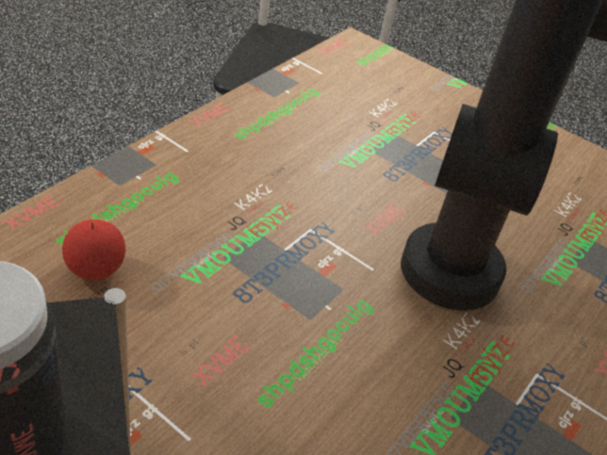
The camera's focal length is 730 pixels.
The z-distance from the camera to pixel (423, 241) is 92 cm.
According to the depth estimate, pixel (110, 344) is 50 cm from the camera.
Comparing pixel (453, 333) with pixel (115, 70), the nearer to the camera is pixel (453, 333).
